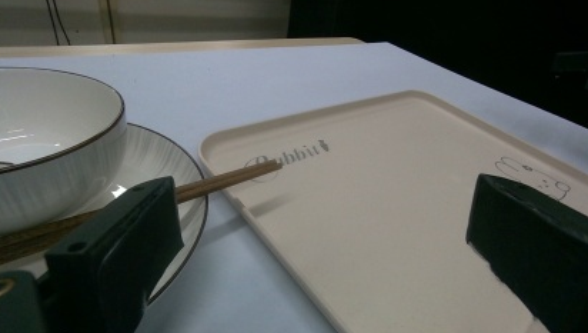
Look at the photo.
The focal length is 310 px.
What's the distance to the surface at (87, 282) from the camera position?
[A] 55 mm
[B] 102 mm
A

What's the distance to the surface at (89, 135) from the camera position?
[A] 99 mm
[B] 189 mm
B

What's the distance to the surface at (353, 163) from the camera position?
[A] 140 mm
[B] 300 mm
B

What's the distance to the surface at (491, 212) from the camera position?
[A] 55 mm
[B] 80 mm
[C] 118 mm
B

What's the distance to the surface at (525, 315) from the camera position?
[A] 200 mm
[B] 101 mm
A

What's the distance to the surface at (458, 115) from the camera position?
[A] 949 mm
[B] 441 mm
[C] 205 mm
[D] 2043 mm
B

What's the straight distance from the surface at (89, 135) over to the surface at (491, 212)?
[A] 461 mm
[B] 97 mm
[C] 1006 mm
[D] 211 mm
D

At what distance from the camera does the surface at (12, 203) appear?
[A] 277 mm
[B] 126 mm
B

